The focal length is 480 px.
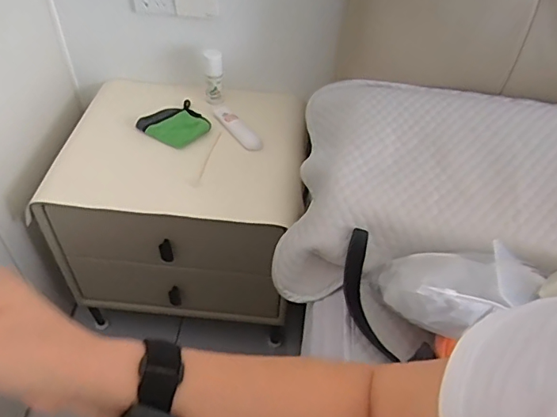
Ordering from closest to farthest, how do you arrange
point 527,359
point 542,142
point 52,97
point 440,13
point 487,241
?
point 527,359, point 487,241, point 542,142, point 440,13, point 52,97

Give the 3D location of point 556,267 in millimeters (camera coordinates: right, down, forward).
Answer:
(386, 82, 669)

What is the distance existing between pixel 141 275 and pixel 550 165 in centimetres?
78.4

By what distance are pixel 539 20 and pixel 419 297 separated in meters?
0.64

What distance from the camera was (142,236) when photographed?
35.70 inches

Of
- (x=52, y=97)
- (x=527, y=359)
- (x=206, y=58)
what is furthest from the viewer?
(x=52, y=97)

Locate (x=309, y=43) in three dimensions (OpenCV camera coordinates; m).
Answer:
(0.067, -0.359, 1.040)

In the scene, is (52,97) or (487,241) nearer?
(487,241)

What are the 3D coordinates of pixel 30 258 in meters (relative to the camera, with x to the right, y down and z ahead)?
(-0.504, 0.101, 0.968)

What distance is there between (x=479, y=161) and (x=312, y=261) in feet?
1.00

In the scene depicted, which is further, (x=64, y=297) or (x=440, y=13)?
(x=64, y=297)

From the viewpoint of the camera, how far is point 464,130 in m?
0.79

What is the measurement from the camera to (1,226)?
88.8 cm

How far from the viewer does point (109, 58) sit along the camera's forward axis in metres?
1.09

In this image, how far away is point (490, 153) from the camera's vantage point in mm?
754

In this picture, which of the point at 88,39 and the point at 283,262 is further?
the point at 88,39

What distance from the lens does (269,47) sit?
106.8 cm

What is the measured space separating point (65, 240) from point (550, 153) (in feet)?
2.91

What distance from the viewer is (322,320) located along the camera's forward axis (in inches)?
28.70

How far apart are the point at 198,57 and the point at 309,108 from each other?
26.7 centimetres

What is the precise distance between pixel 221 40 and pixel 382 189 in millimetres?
569

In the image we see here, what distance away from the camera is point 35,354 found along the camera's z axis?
265 mm

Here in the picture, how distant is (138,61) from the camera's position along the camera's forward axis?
3.563 ft
